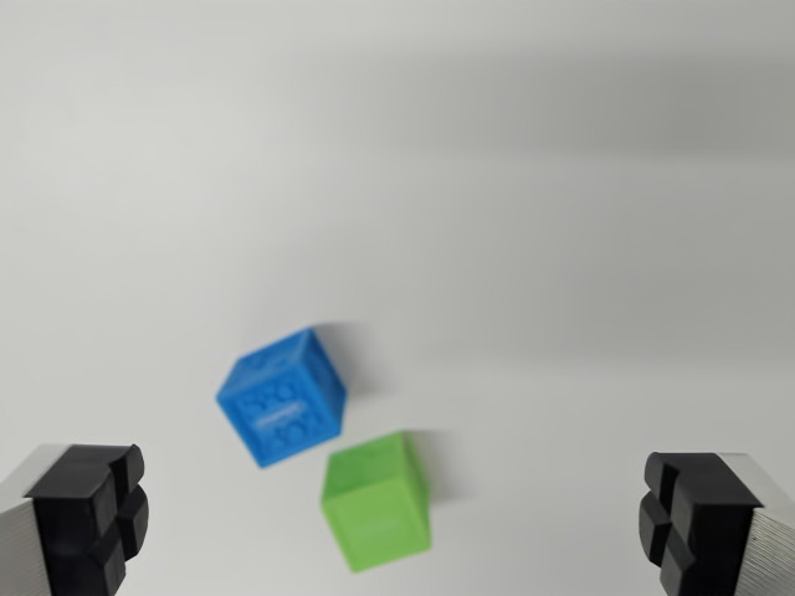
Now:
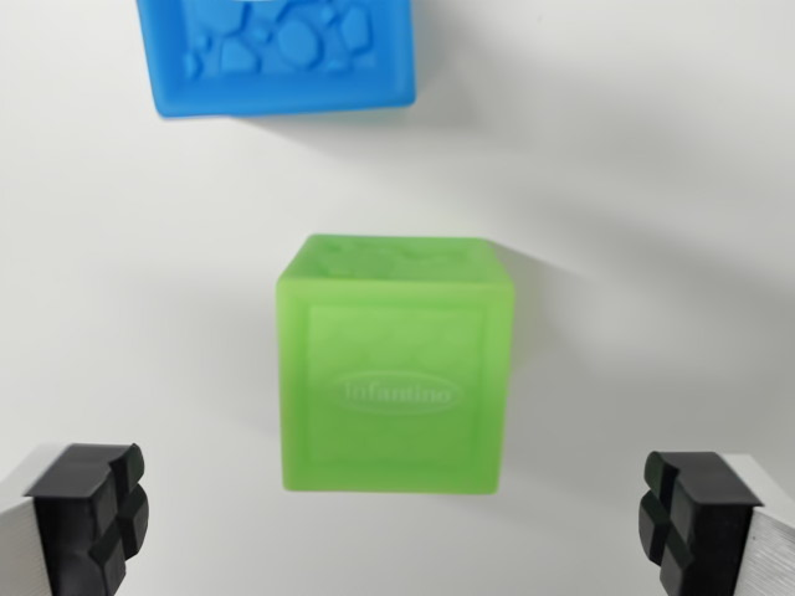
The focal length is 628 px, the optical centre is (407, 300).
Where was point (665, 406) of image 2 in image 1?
[513, 469]
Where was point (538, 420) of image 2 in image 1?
[460, 494]
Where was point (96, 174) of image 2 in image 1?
[235, 464]
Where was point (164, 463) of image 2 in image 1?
[306, 567]
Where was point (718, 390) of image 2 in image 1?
[533, 454]
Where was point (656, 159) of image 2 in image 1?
[458, 377]
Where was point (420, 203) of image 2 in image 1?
[368, 427]
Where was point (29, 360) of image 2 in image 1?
[235, 544]
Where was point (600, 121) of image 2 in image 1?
[427, 372]
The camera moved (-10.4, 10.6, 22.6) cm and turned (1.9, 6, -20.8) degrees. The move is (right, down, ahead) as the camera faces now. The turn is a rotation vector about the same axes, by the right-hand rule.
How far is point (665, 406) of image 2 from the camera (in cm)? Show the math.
In image 1: (513, 469)
Lens distortion: small
Corrected for the turn = (513, 469) rotated by (-1.9, -6, 20.8) degrees = (378, 505)
Shift in x = 378 - 665 = -287 px
Pixels from centre = 378 - 407 = -29 px
Depth = (focal length * move right - pixels from centre * move ahead) / shift = (628 * (-10.4) - (-29) * 22.6) / (-287) = (-6531.2 - (-655.4)) / (-287) = -5875.8 / (-287) = 20.5 cm
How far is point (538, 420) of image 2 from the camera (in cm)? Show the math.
In image 1: (460, 494)
Lens distortion: small
Corrected for the turn = (460, 494) rotated by (-1.9, -6, 20.8) degrees = (319, 512)
Shift in x = 319 - 538 = -219 px
Pixels from centre = 319 - 407 = -88 px
Depth = (focal length * move right - pixels from centre * move ahead) / shift = (628 * (-10.4) - (-88) * 22.6) / (-219) = (-6531.2 - (-1988.8)) / (-219) = -4542.4 / (-219) = 20.7 cm
